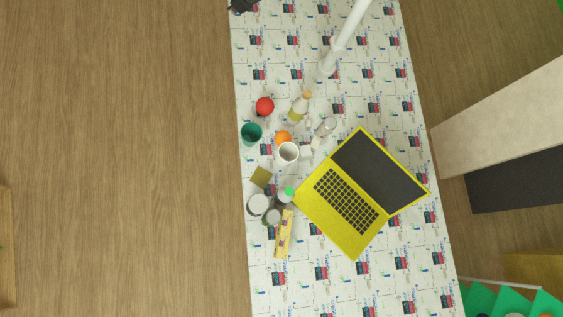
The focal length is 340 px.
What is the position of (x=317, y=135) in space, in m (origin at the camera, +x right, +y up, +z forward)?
(0.142, 0.092, 1.372)

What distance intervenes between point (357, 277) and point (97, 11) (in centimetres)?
234.7

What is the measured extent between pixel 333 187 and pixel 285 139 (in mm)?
267

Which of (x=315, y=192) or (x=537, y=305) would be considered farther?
(x=537, y=305)

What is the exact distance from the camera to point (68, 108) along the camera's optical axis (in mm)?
2135

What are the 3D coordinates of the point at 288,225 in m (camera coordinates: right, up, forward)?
(0.023, -0.234, 1.203)

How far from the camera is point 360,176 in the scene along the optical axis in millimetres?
1327

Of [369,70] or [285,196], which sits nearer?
[285,196]

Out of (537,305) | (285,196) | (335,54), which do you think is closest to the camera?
(285,196)

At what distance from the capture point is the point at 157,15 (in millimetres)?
2397

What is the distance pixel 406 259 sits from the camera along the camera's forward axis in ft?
4.378

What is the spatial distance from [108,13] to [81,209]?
52.20 inches

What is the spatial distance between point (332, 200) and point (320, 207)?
5.9cm

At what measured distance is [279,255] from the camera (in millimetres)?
1172

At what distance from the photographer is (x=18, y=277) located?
1868 millimetres

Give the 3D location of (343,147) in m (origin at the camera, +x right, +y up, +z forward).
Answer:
(0.235, 0.042, 1.303)

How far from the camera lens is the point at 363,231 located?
1319mm

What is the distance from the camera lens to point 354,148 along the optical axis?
1.277m

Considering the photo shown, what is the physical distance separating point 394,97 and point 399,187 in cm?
45.6

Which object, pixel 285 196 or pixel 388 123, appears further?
pixel 388 123

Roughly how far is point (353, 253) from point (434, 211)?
1.309ft

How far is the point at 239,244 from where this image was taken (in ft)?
6.927

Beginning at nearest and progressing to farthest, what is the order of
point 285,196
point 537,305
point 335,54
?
point 285,196
point 335,54
point 537,305
